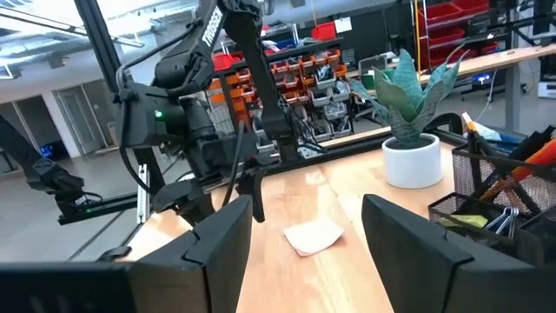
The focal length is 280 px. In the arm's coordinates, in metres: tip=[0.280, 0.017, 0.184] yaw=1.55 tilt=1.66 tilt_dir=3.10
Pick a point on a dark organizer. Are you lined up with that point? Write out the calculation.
Dark organizer: at (509, 196)
Going straight down, the gripper lands: below the image
Offset right in the image ~ 0.234 m
Offset up in the image ~ 0.207 m
Image right, in the arm's axes = (cos(yaw), sin(yaw)) = (cos(1.55), sin(1.55)) = (0.021, 1.000)
Image up, in the arm's axes = (-sin(yaw), cos(yaw)) = (-1.000, 0.021)
Move = offset right * image right + offset up * image up = 0.234 * (0.021, 1.000) + 0.207 * (-1.000, 0.021) = (-0.202, 0.238) m
New position = tip + move = (0.280, 0.017) + (-0.202, 0.238) = (0.078, 0.255) m
Distance to move = sqrt((-0.202)**2 + 0.238**2) = 0.312 m
Lined up (within 0.02 m)? 0.312 >= 0.02, so no
